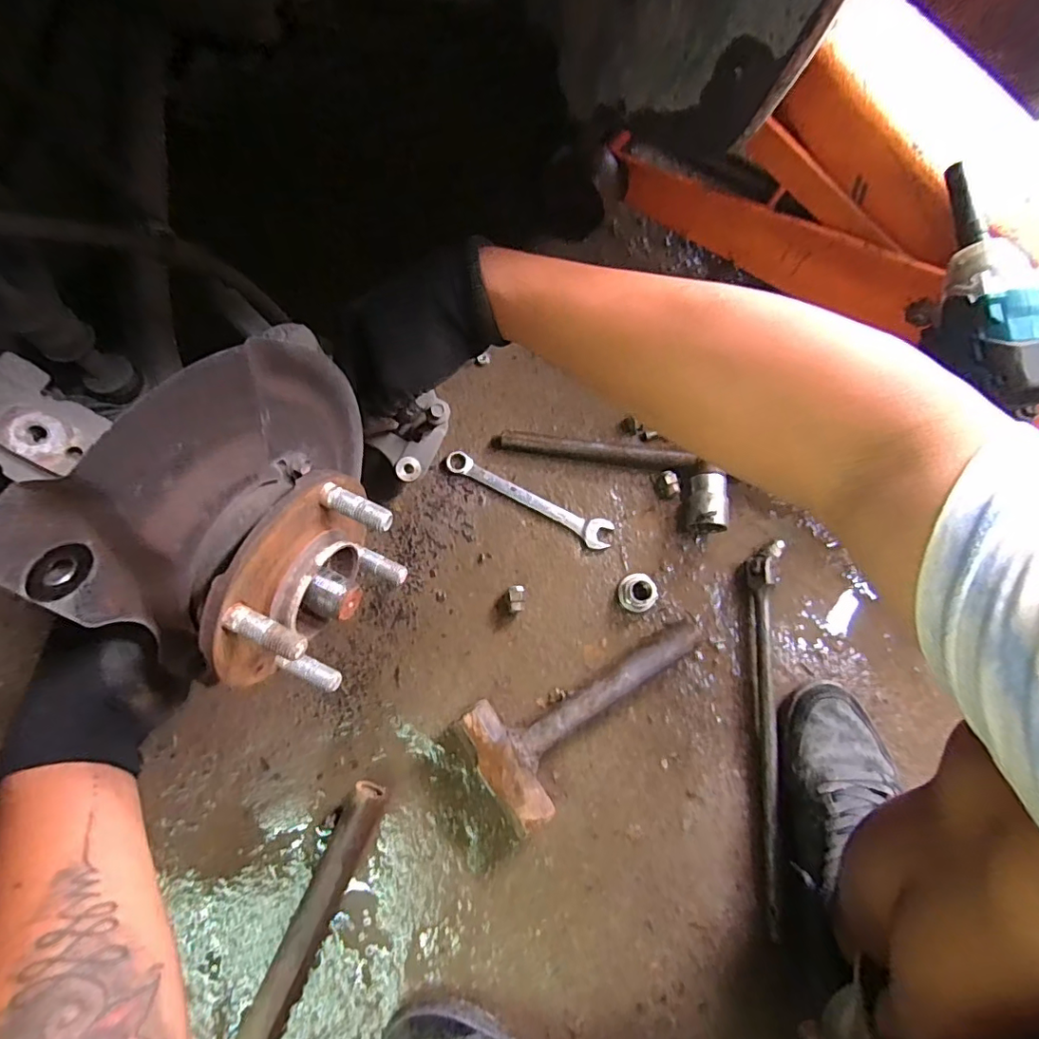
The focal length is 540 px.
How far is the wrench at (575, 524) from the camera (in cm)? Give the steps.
Opposite edges: (445, 458), (611, 541)
Actual span parallel to the image plane ~ 21.1 cm
Span in pixels = sqrt((611 - 445)**2 + (541 - 458)**2) = 186 px
Distance from the camera = focal length * actual span / span in pixels = 540 * 21.1 / 186 = 61.3 cm
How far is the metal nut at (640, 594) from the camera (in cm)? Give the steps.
Opposite edges: (615, 594), (659, 594)
Actual span parallel to the image plane ~ 4.7 cm
Span in pixels = 659 - 615 = 44 px
Distance from the camera = focal length * actual span / span in pixels = 540 * 4.7 / 44 = 57.7 cm
